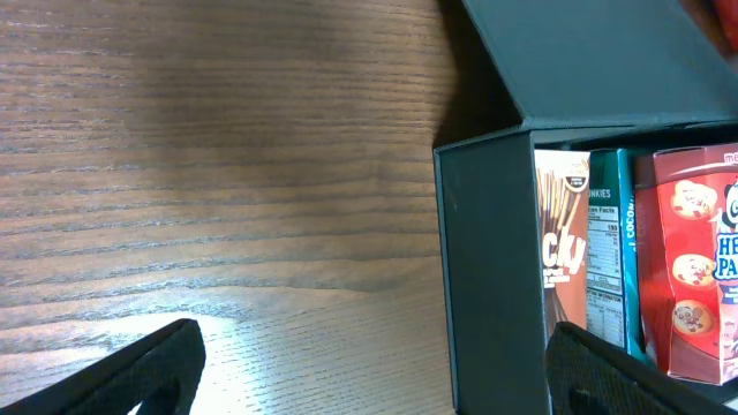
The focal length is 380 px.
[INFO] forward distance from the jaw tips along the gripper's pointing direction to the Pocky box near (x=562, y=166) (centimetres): 15.5
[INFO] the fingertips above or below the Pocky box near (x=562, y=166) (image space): below
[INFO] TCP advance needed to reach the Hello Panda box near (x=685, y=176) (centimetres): 13.2
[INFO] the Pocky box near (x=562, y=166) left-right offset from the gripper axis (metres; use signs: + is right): +0.122
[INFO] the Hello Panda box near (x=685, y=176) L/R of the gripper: right
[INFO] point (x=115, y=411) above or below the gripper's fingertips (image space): below
